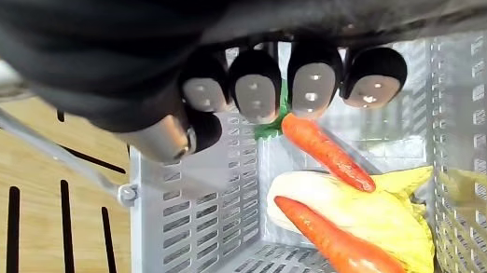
Determine the physical width of the long orange-red vegetable at x=302, y=131. In centimetres, please. Just the number. Answer: 2.8
Along whichever side is longest, how long is the long orange-red vegetable at x=302, y=131? In centimetres, please. Just the number. Answer: 13.1
